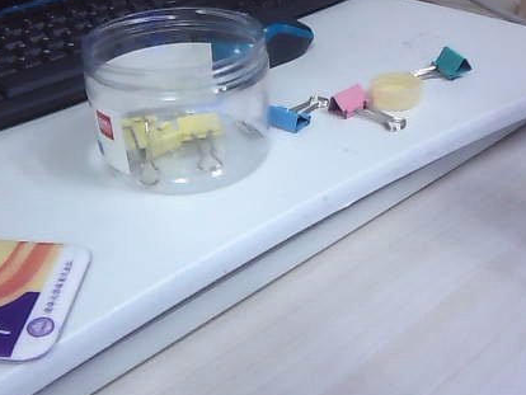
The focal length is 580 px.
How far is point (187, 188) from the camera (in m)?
0.309
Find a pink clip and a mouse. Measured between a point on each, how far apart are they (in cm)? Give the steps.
Pink clip: pixel (350, 100), depth ~ 36.9 cm
Mouse: pixel (290, 37), depth ~ 43.0 cm
Gap in the image plane ~ 6.9 cm
Depth gap = 43.0 - 36.9 = 6.1 cm
Distance = sqrt(gap in the image plane**2 + depth gap**2) = sqrt(6.9**2 + 6.1**2) = 9.2 cm
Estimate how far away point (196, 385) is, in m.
0.279
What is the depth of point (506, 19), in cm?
59.8
